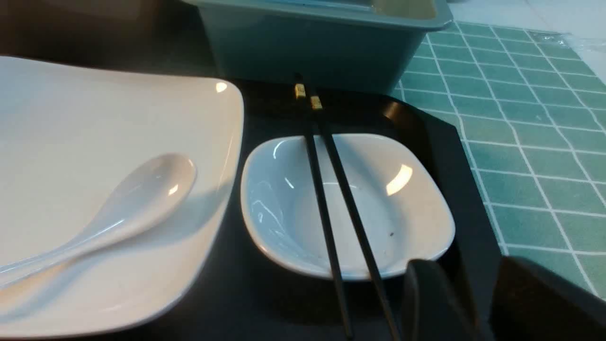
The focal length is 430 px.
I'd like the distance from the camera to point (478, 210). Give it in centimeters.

Point (478, 210) sits about 27.4 cm away.

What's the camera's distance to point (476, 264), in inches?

Roughly 9.4 in.

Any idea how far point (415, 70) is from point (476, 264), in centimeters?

That's roughly 29.2 cm.

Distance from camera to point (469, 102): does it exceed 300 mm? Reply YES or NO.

YES

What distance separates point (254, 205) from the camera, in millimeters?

The depth is 261 mm.

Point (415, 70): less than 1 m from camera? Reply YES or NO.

YES

